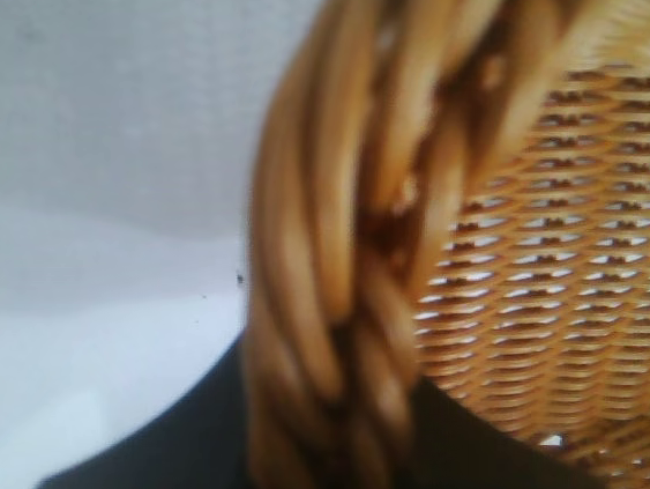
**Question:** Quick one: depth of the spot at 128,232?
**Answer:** 8.3 in.

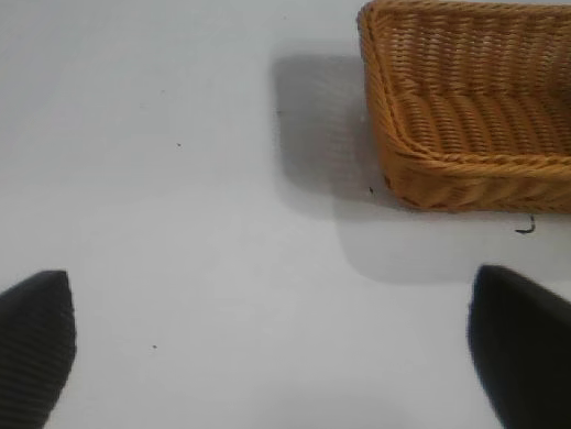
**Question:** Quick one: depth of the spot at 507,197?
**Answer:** 16.3 in.

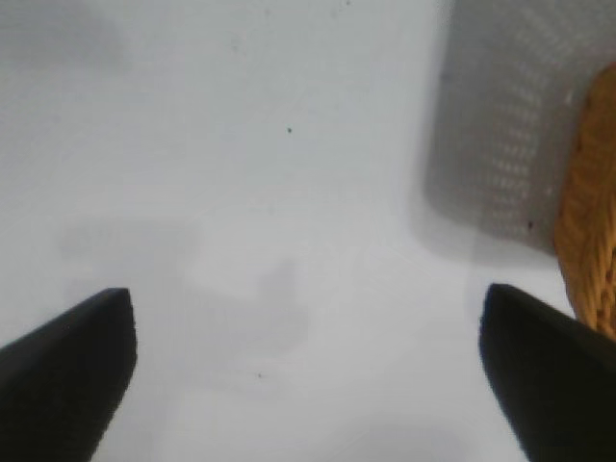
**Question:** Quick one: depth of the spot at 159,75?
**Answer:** 11.3 in.

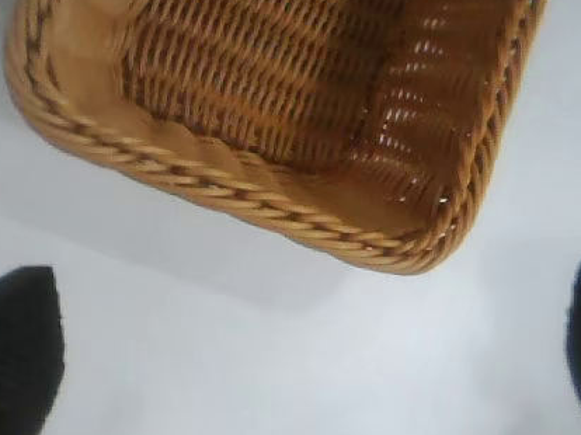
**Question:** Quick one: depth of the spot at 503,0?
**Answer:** 12.1 in.

